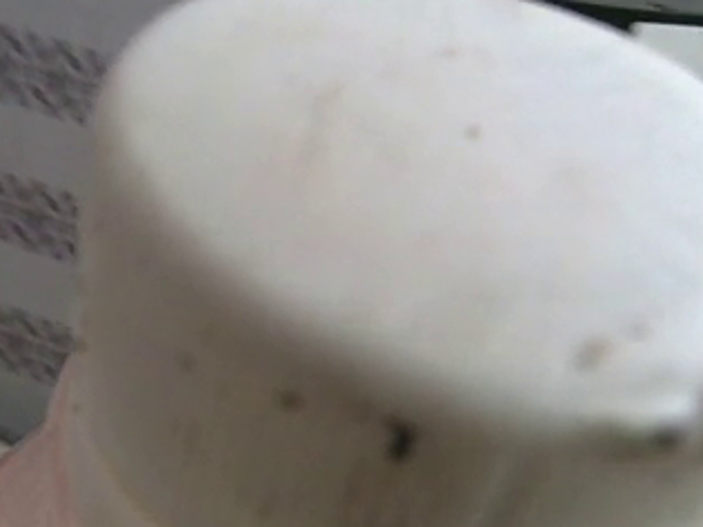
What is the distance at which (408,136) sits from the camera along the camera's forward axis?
0.183ft

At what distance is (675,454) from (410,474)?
0.043 ft

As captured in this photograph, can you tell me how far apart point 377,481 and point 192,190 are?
19mm

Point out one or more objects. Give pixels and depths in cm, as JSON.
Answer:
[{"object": "cap", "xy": [448, 296], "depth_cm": 4.7}]

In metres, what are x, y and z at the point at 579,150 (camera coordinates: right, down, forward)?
(0.014, -0.007, 0.058)

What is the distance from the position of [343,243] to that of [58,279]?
2.698 feet

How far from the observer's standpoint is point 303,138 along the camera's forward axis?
0.176ft

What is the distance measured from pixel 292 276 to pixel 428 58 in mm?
24

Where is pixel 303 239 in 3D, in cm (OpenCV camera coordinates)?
(-0.3, -0.1, 4.8)

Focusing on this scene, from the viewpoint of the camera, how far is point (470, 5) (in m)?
0.069

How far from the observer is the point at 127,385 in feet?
0.170

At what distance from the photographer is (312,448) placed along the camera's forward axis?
0.046m

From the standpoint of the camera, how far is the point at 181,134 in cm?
5.2

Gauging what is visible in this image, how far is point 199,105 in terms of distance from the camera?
54 millimetres

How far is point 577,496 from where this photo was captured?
1.82 inches
